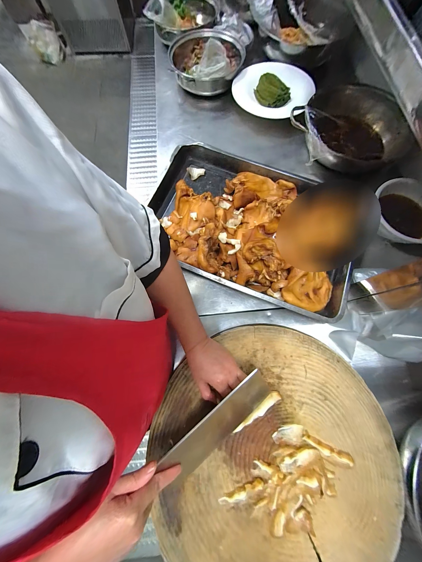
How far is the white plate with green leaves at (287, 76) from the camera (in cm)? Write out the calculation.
Endpoints: (231, 90), (315, 90)
Actual size ≈ 29.1 cm
Size in the image = 315 - 231 = 84 px
Focal length ≈ 190 px
Distance from the camera = focal length · actual size / size in the image = 190 · 29.1 / 84 = 65.8 cm
